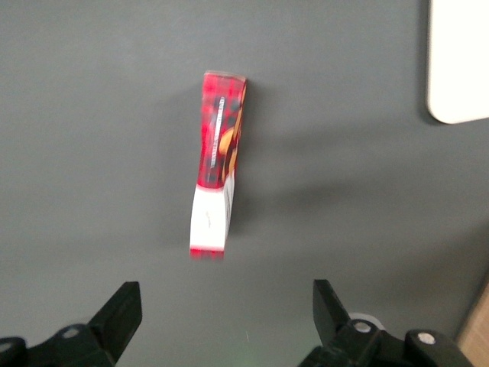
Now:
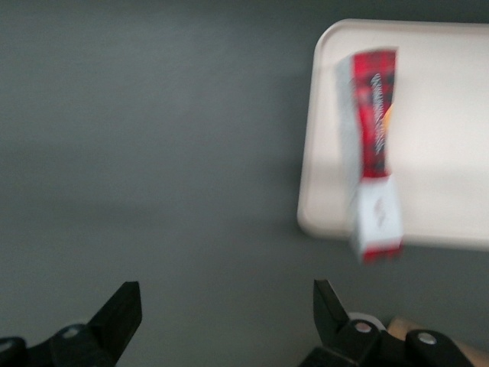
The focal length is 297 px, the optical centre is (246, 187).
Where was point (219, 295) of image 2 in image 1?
[355, 214]
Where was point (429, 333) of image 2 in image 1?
on the gripper
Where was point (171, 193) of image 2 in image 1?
[293, 118]
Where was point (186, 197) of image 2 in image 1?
[310, 119]
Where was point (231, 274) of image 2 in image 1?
[364, 188]
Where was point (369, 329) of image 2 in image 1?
on the gripper
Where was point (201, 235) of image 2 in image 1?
[329, 155]
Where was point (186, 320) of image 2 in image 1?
[324, 248]
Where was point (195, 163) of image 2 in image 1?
[315, 78]
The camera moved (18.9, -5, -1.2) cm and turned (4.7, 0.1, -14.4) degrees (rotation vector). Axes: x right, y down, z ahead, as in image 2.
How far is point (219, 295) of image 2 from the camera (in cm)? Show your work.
Same point in image 1: (355, 214)
Lens distortion: small
Corrected for the turn = (355, 214) rotated by (-4.7, -0.1, 14.4) degrees = (343, 265)
Shift in x = 343 - 219 = 124 px
Pixels from centre = 343 - 246 = 97 px
Depth = (focal length × move right - pixels from centre × move ahead) / shift = (297 × 18.9 - 97 × (-1.2)) / 124 = (5613.3 - (-116.4)) / 124 = 5729.7 / 124 = 46.2 cm
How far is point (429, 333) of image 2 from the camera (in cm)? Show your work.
Same point in image 1: it moves with the camera, so can't triangulate
Depth by eye ≈ 9.5 cm
